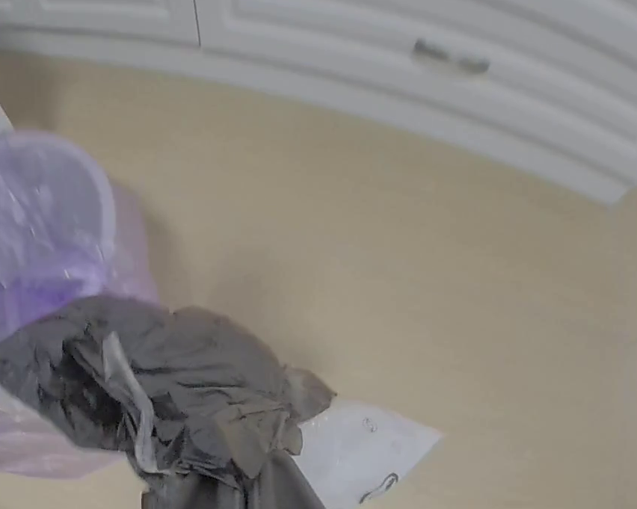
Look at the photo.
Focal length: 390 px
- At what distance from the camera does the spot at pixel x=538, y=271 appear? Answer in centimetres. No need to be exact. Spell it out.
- fifty-seven centimetres
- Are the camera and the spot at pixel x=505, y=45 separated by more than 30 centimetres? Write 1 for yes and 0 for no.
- 1
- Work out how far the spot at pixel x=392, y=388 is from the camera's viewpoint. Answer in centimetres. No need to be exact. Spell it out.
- forty-six centimetres
